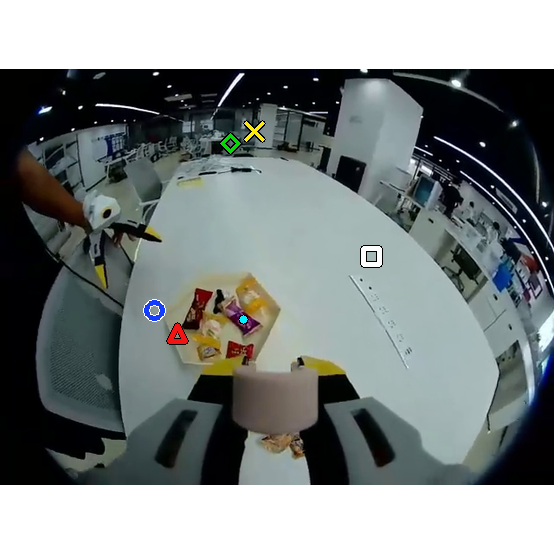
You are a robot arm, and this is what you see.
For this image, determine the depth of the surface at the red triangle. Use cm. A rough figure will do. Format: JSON {"answer_cm": 30}
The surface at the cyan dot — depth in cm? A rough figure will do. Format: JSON {"answer_cm": 32}
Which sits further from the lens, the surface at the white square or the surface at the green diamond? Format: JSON {"answer": "surface at the green diamond"}
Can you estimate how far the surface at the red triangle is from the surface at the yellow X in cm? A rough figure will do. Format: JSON {"answer_cm": 662}
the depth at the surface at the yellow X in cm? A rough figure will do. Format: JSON {"answer_cm": 457}
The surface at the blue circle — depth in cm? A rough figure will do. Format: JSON {"answer_cm": 32}
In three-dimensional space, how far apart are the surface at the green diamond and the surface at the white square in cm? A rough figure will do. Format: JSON {"answer_cm": 576}
